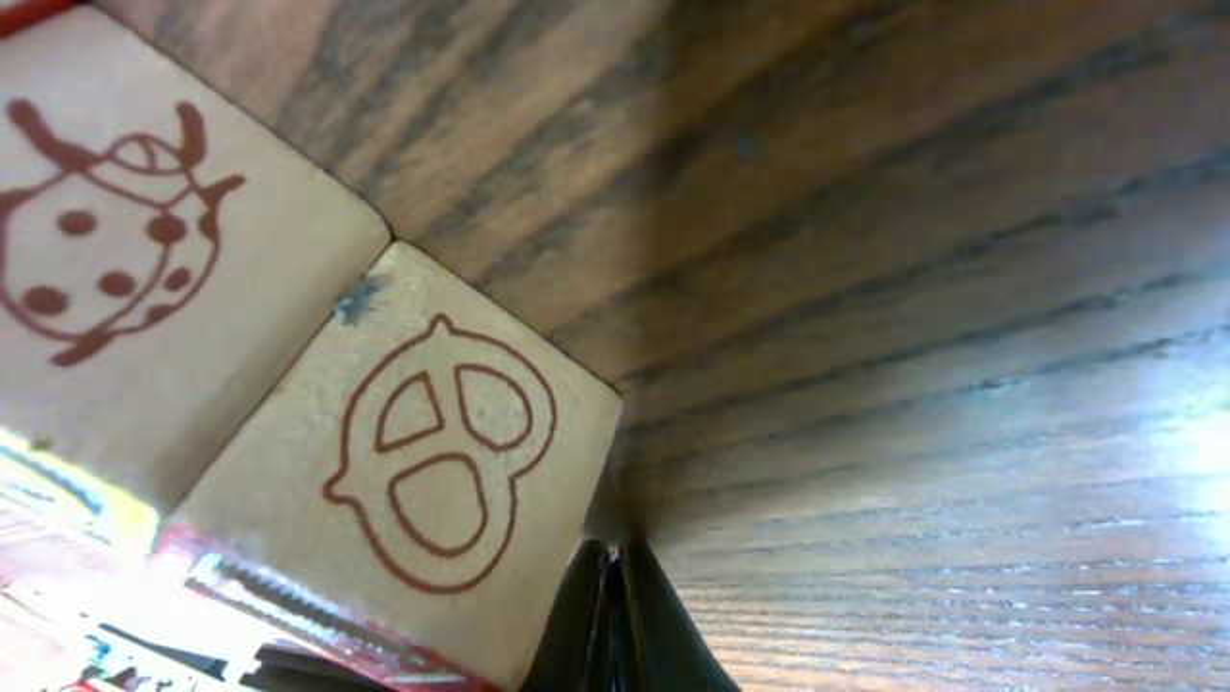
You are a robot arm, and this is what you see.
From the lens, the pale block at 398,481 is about 5.1cm away.
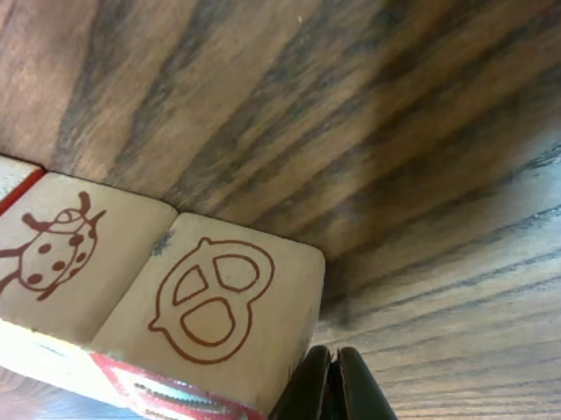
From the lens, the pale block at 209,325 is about 7.0cm away.
